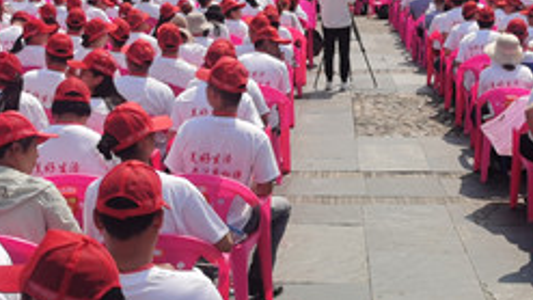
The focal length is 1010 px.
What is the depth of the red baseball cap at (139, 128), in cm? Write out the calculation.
Endpoints: (101, 144), (170, 118)
Physical span: about 27.9 cm
Apparent span = sqrt((170 - 101)^2 + (144 - 118)^2) = 74 px
Distance from the camera = focal length * physical span / apparent span = 1010 * 27.9 / 74 = 380.8 cm
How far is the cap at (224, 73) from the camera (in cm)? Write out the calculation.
Endpoints: (206, 77), (249, 77)
Physical span: about 20.5 cm
Apparent span = 249 - 206 = 43 px
Distance from the camera = focal length * physical span / apparent span = 1010 * 20.5 / 43 = 481.5 cm
